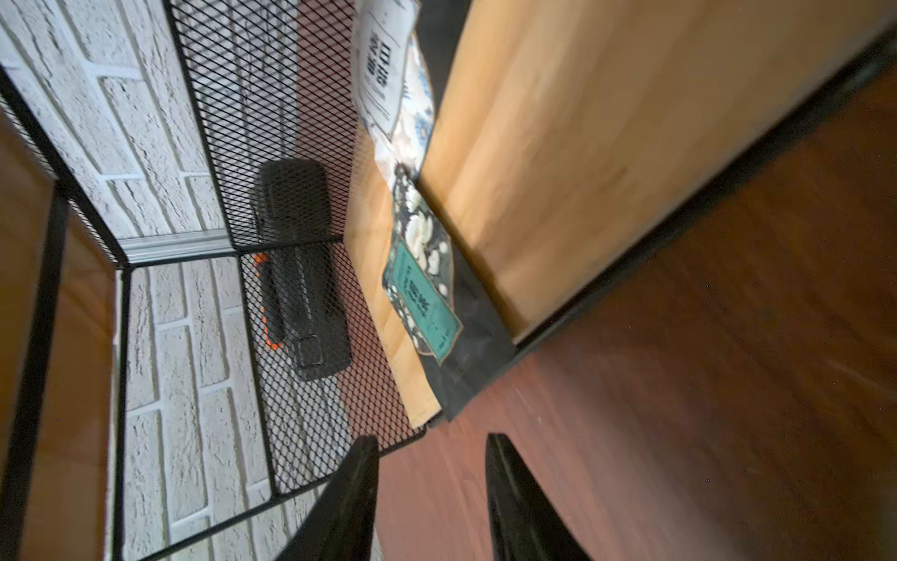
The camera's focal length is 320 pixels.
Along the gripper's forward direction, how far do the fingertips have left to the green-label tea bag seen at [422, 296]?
around 6.3 cm
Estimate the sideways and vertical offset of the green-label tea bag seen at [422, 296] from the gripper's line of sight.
left: 0.7 cm, then up: 1.6 cm
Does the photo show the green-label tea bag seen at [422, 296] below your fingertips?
no
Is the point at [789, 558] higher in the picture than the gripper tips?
no
